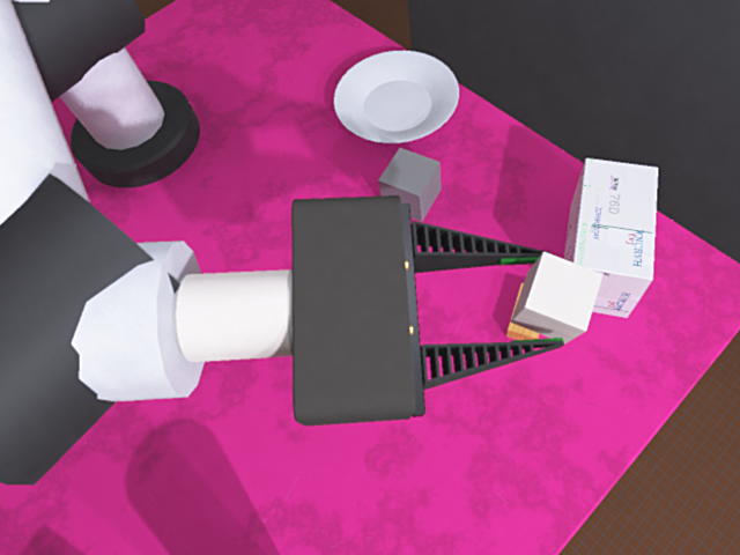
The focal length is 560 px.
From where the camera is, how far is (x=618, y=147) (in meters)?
0.96

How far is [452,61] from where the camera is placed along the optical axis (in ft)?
3.80

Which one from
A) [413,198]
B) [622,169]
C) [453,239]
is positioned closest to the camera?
[453,239]

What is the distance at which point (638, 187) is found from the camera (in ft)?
1.56

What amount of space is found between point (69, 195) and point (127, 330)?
6.9cm

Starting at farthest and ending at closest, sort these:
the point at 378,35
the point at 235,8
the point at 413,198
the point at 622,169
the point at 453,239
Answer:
the point at 235,8 → the point at 378,35 → the point at 413,198 → the point at 622,169 → the point at 453,239

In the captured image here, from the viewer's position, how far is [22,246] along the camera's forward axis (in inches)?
10.18

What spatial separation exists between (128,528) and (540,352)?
385 millimetres

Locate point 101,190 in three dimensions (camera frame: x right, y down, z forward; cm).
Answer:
(-30.3, -9.9, 65.9)

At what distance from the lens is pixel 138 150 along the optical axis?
63.1cm

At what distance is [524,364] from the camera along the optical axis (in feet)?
1.63

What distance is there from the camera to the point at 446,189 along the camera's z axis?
0.60 m

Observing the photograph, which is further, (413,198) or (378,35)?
(378,35)

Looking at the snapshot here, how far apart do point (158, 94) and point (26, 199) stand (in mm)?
438

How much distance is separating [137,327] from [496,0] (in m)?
0.91

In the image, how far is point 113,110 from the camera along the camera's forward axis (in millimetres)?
590

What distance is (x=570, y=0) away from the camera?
830 mm

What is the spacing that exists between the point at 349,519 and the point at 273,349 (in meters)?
0.24

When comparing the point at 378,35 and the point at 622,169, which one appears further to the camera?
the point at 378,35

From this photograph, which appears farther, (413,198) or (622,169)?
(413,198)

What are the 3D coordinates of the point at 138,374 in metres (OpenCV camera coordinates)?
(-0.106, 0.044, 0.266)

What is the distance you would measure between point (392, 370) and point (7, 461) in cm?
17.4

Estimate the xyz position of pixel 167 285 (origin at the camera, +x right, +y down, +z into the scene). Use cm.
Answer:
(-9.6, 0.4, 27.5)
